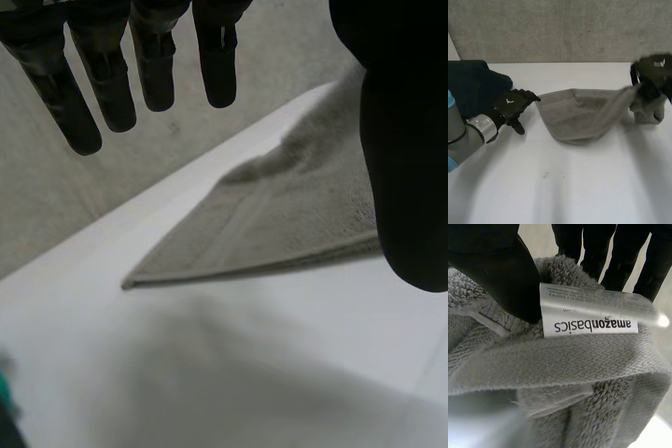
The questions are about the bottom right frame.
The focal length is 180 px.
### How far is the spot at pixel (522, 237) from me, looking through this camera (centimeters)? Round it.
80

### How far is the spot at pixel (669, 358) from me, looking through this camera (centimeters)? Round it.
57

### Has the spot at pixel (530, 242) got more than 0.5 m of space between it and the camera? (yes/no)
yes

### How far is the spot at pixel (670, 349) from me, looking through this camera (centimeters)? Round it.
56

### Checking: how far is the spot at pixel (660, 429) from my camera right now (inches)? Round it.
21

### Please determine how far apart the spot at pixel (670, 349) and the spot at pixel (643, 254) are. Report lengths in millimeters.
317

